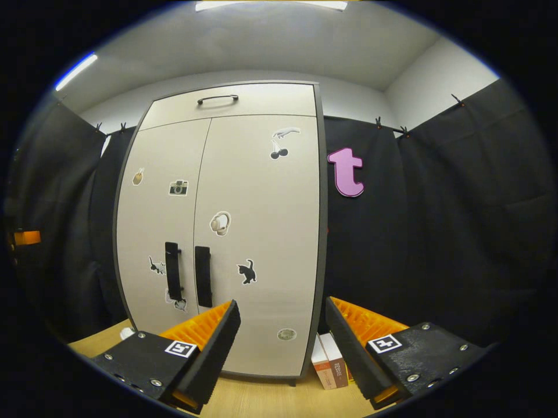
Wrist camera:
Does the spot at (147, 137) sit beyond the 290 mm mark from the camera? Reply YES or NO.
YES
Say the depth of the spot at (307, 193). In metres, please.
0.369 m
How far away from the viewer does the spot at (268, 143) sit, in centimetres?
38.9 cm
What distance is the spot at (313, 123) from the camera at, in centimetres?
40.6 cm
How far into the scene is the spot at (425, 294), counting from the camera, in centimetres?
63.4 cm
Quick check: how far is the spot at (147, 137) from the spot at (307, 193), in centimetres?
48.8 cm
